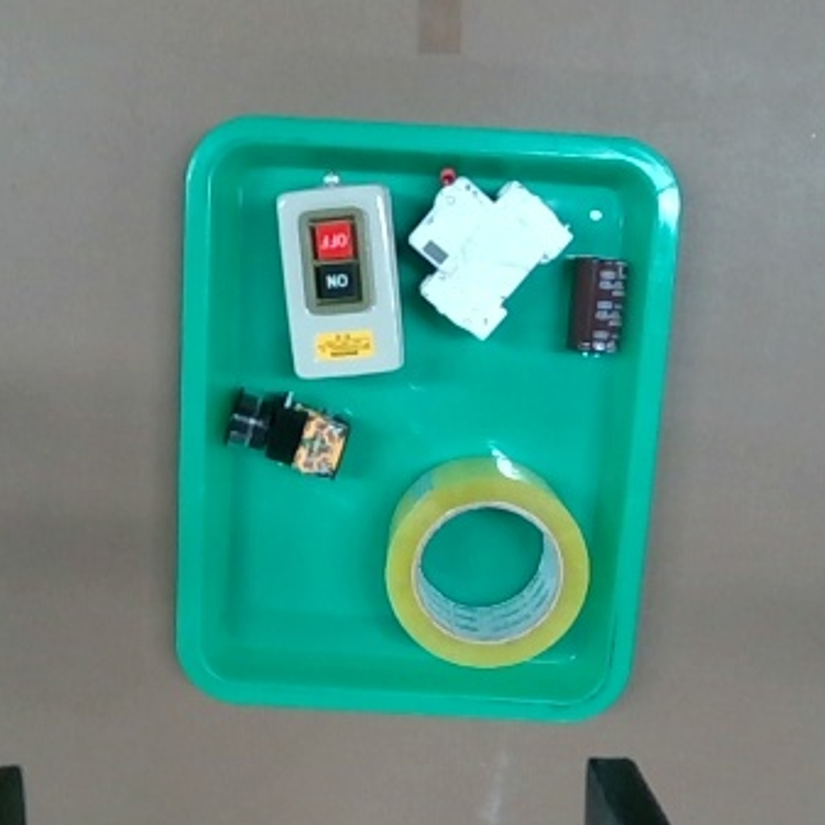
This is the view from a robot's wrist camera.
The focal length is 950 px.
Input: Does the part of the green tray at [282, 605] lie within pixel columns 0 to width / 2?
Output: yes
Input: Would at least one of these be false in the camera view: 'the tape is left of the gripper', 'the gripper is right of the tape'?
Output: yes
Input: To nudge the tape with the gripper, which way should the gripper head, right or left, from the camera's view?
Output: right
